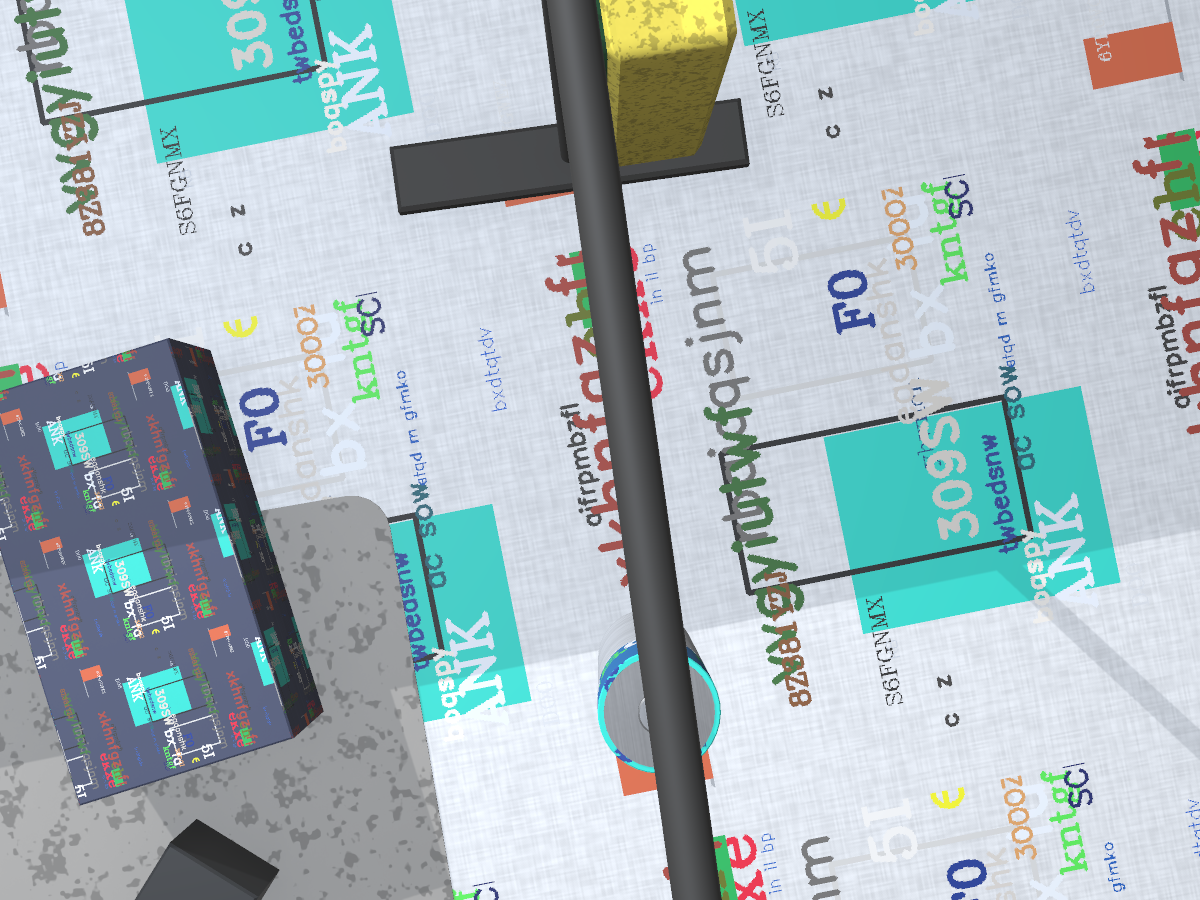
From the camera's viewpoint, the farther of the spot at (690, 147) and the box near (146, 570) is the box near (146, 570).
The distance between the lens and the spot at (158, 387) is 60.9 cm.
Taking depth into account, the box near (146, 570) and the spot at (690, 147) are 36.5 cm apart.
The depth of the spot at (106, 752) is 60.7 cm.
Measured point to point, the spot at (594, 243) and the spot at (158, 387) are 41.4 cm apart.
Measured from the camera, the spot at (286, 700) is 61.5 cm away.
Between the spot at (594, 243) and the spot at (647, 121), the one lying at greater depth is the spot at (647, 121).
